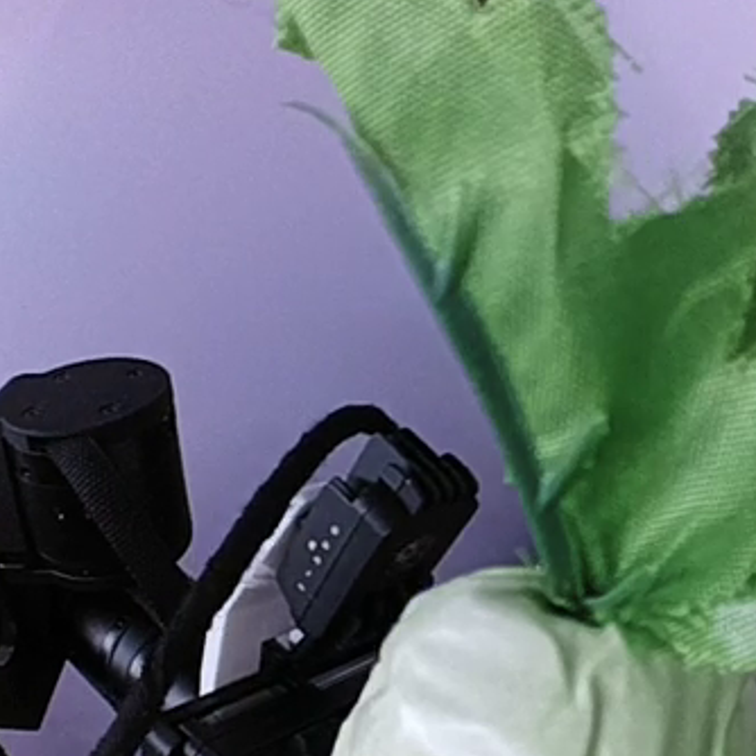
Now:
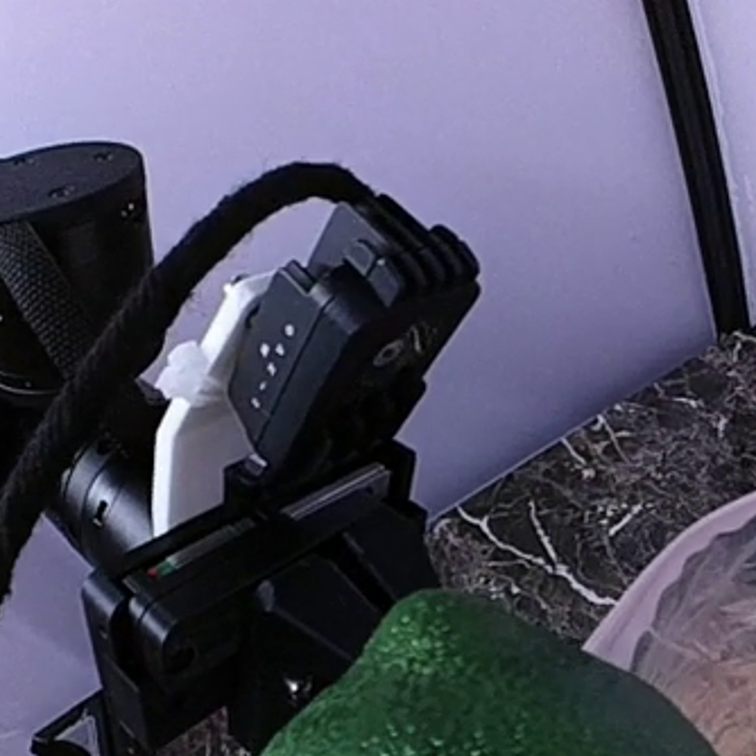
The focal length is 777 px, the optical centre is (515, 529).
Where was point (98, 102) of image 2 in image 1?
[53, 307]
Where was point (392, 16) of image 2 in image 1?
[315, 211]
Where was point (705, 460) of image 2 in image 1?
hidden
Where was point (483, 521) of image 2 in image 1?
hidden
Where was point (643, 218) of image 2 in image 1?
hidden
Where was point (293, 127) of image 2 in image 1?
[232, 323]
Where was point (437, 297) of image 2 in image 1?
moved
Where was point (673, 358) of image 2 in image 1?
hidden
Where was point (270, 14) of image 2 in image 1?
[204, 217]
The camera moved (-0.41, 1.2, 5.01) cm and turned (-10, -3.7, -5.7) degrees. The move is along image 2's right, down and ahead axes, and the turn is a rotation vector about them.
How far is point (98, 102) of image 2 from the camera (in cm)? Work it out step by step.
Same point in image 1: (53, 307)
Lens distortion: too large to triangulate
Depth by eye ≈ 43.8 cm
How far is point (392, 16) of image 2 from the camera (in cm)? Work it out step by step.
Same point in image 1: (315, 211)
Lens distortion: too large to triangulate
Depth by eye ≈ 50.3 cm
